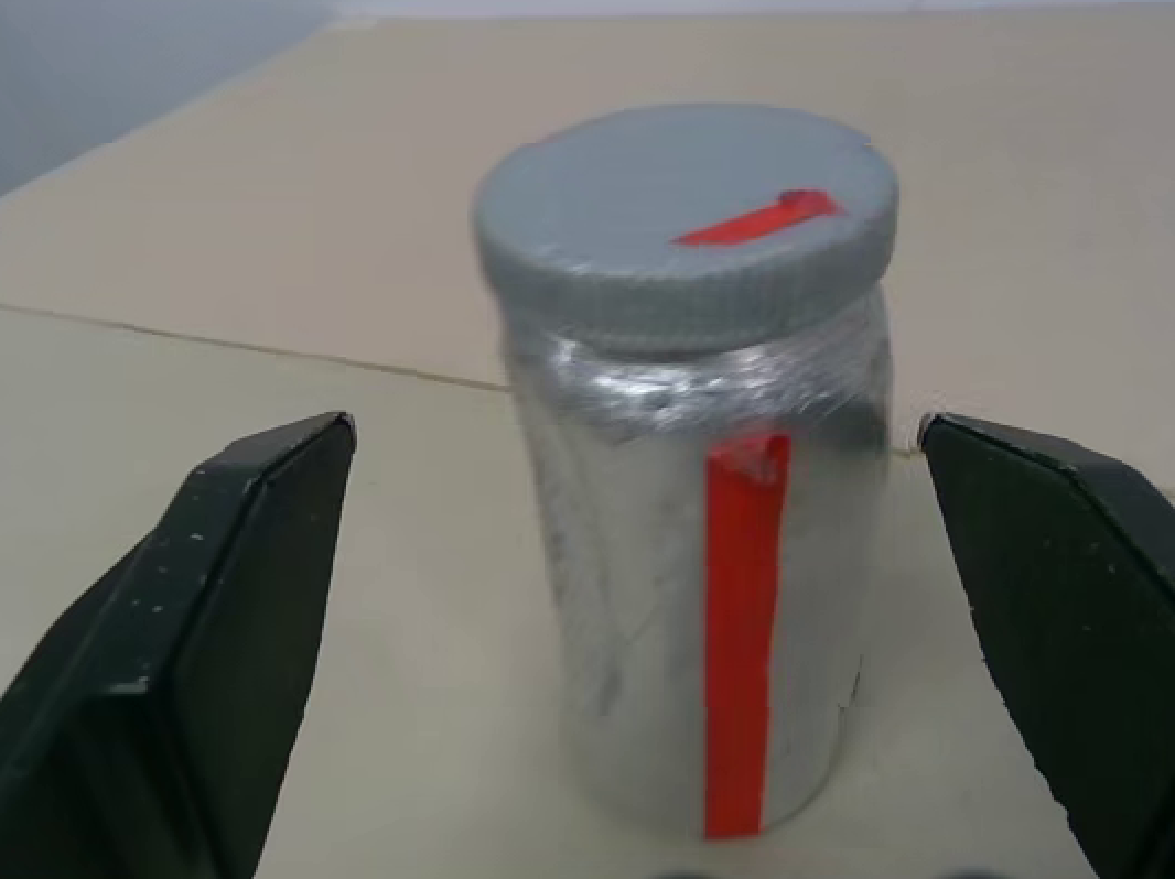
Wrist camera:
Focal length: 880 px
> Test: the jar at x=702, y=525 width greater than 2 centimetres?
Yes.
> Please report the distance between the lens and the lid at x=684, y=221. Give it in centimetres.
9.5 centimetres.
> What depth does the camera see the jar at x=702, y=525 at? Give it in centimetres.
10.0 centimetres.
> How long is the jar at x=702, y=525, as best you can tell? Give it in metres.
0.108 metres.
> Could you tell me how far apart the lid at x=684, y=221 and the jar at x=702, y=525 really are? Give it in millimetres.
34 millimetres.
